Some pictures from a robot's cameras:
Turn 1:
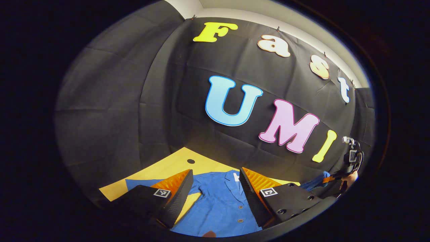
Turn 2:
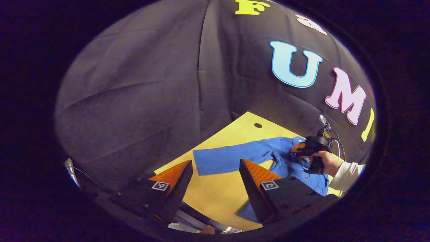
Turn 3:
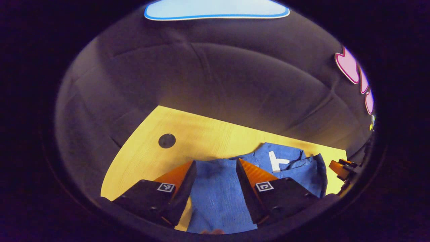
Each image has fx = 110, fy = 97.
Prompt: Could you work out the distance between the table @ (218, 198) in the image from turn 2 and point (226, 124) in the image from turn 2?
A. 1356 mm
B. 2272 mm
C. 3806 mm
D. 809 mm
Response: D

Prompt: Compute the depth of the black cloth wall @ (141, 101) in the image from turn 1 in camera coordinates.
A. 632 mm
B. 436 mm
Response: A

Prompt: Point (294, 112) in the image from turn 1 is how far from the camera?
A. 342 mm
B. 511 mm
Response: B

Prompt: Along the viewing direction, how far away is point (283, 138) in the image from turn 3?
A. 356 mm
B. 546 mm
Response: A

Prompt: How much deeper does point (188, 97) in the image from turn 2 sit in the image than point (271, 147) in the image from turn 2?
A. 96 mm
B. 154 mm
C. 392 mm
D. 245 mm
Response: D

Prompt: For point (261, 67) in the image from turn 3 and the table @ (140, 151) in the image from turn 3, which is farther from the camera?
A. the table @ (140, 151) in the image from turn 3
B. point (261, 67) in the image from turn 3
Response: A

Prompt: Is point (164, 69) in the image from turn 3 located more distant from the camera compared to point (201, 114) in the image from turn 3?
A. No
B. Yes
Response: A

